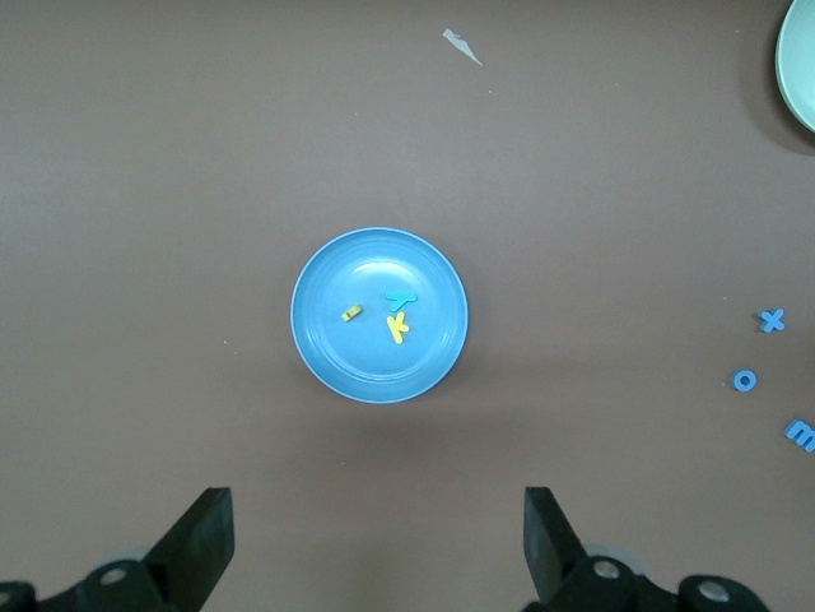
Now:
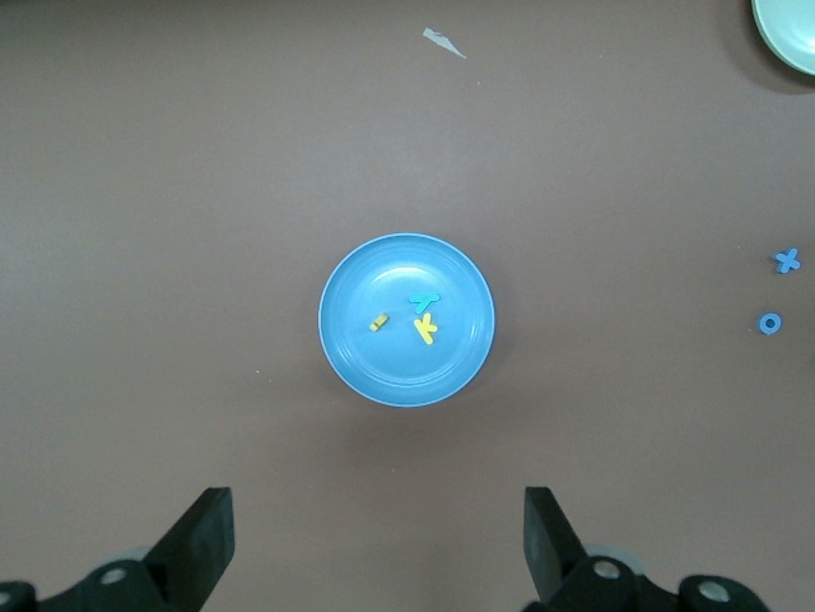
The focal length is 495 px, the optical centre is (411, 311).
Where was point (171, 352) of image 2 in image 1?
[143, 308]
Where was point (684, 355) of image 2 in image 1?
[653, 397]
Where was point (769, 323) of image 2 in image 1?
[744, 380]
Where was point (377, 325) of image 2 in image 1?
[349, 316]
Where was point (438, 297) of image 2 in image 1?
[415, 298]
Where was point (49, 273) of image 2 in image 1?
[35, 210]
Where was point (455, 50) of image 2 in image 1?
[472, 55]
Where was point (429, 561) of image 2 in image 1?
[364, 561]
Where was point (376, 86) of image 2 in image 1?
[387, 78]
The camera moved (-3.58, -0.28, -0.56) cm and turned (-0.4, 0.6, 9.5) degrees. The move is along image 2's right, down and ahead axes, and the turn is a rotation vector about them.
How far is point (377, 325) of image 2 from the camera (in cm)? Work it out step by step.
Same point in image 1: (349, 316)
Lens distortion: small
Corrected for the turn = (349, 316) rotated by (0.4, -0.6, -9.5) degrees = (345, 323)
Disparity in x = 345 - 377 = -32 px
Pixels from centre = 345 - 411 = -66 px
Depth = (focal length · move right - pixels from centre · move ahead) / disparity = (495 · (-3.58) - (-66) · (-0.56)) / (-32) = (-1772.1 - 36.96) / (-32) = -1809.06 / (-32) = 56.5 cm
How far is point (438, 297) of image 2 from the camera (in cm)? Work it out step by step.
Same point in image 1: (415, 298)
Lens distortion: small
Corrected for the turn = (415, 298) rotated by (0.4, -0.6, -9.5) degrees = (407, 295)
Disparity in x = 407 - 438 = -31 px
Pixels from centre = 407 - 411 = -4 px
Depth = (focal length · move right - pixels from centre · move ahead) / disparity = (495 · (-3.58) - (-4) · (-0.56)) / (-31) = (-1772.1 - 2.24) / (-31) = -1774.34 / (-31) = 57.2 cm
